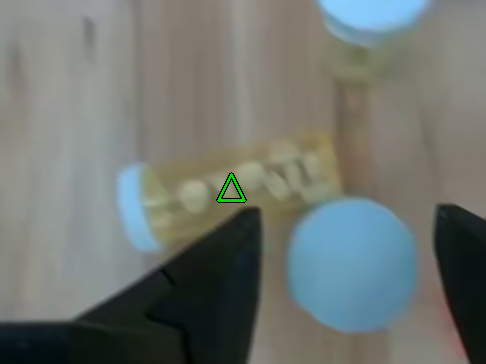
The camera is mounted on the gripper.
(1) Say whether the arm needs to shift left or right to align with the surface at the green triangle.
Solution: For the surface at the green triangle, it's left.
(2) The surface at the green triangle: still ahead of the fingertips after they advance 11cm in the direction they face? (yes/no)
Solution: no
